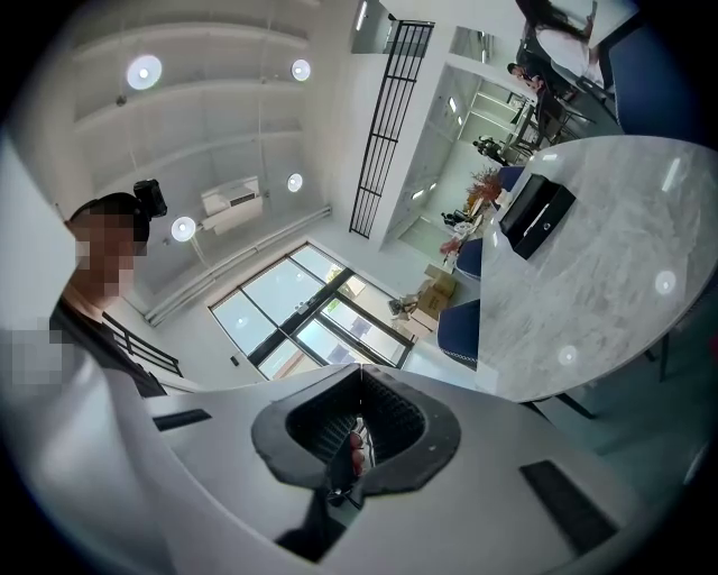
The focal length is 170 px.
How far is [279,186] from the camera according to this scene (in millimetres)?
4354

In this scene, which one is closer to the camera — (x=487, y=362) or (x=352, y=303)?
(x=487, y=362)

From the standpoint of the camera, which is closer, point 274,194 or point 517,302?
point 517,302

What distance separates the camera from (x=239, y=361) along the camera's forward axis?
2.820 metres

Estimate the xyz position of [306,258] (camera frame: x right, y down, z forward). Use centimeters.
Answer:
(-162.1, -73.5, 493.5)

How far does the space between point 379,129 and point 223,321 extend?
592.8cm

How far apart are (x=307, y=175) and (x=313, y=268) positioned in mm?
3084

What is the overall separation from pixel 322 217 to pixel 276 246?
6.507 ft

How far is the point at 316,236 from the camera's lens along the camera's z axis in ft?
17.159

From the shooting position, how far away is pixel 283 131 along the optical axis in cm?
336.8

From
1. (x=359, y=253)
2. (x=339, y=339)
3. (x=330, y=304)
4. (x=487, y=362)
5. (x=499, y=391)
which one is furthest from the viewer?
(x=359, y=253)

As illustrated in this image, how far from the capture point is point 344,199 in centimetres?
497.6

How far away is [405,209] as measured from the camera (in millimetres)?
5081

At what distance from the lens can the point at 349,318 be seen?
13.369ft

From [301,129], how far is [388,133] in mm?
2560

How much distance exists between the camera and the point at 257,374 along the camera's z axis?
2773 mm

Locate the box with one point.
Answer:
(536,217)

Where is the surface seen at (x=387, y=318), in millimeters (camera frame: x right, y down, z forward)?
(681, 891, 4218)
